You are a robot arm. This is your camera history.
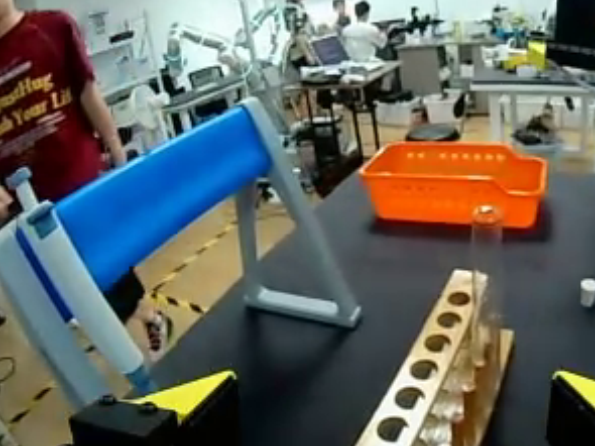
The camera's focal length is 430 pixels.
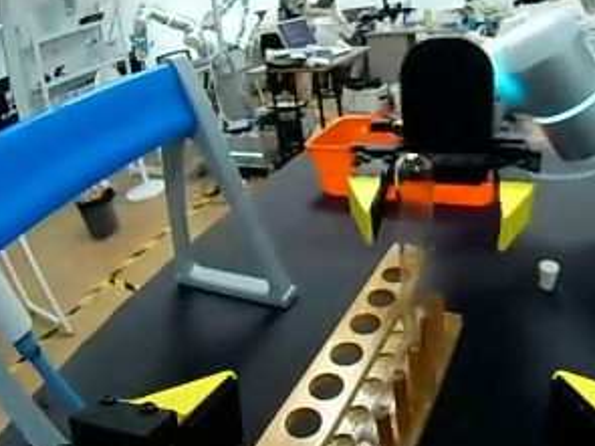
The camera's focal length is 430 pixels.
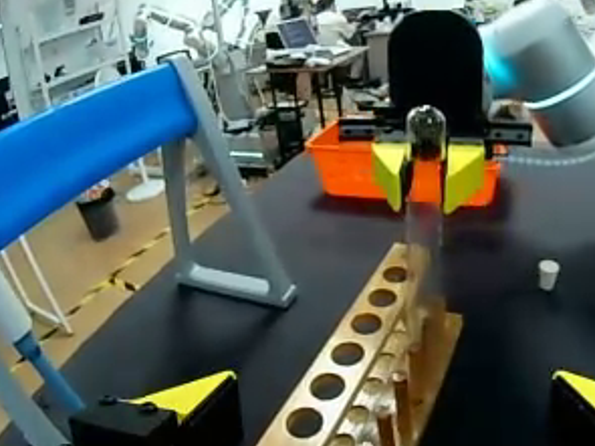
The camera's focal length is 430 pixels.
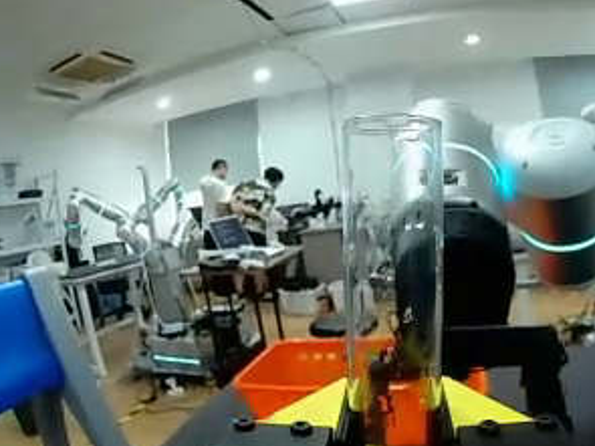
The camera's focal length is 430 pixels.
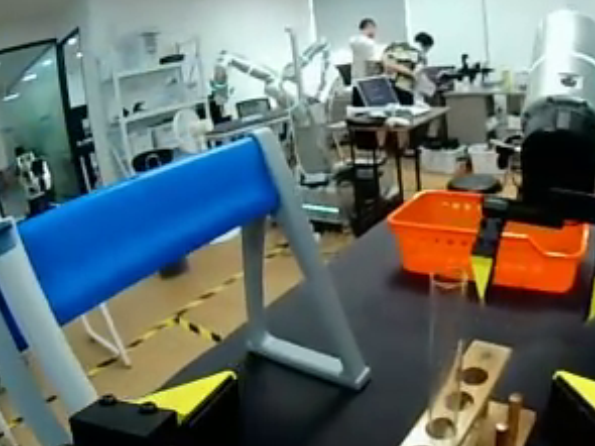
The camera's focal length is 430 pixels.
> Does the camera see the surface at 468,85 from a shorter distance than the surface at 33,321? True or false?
False.
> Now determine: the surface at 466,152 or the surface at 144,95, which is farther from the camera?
surface at 144,95
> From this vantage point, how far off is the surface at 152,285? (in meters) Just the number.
2.63
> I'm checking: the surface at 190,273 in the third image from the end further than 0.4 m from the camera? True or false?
True.
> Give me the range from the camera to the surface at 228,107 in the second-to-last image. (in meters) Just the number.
5.68
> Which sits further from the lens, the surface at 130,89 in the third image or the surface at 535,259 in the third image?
surface at 535,259 in the third image
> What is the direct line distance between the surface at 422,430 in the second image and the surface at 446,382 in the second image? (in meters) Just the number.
0.06
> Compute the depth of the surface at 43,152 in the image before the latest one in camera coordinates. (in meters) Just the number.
4.46
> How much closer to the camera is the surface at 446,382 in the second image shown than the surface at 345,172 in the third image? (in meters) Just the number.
0.31
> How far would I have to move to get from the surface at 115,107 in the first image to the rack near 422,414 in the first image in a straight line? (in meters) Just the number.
4.80
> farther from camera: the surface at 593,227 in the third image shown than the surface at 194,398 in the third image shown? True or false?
True.
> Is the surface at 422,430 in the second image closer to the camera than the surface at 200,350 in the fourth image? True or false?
True.
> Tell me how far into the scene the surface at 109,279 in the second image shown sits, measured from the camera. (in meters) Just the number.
2.11
